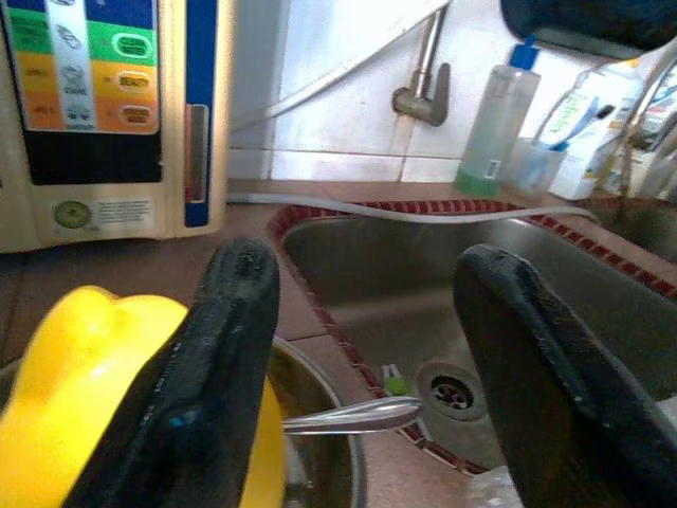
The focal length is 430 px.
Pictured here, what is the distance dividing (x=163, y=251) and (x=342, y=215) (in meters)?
0.20

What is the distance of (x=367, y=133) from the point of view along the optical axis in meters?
0.53

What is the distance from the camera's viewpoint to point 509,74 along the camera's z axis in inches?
21.24

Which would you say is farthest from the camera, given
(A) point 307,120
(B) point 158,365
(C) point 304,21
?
(A) point 307,120

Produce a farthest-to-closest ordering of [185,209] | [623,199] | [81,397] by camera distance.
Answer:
[623,199]
[185,209]
[81,397]

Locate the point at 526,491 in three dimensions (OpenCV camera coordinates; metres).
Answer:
(0.032, 0.041, 0.072)

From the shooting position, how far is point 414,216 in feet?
1.67

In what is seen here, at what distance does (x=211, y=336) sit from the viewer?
2.67 inches

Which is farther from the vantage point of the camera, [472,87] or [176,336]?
[472,87]

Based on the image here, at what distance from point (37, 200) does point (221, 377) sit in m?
0.25

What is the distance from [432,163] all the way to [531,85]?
0.16 metres

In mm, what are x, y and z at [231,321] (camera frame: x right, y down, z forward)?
(-18, 11, 71)

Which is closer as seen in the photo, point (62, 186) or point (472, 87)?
point (62, 186)

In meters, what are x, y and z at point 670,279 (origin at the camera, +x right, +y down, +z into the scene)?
(0.386, 0.029, 0.490)

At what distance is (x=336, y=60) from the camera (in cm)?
46.6

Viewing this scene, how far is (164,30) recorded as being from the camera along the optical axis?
0.24 metres

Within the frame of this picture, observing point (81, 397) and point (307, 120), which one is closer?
point (81, 397)

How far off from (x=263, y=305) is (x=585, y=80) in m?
0.69

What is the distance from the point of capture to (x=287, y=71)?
0.45 m

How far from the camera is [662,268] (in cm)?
51.5

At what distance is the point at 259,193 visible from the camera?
456 mm

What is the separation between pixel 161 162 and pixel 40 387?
0.583 feet

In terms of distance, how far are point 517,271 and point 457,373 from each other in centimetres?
46.3
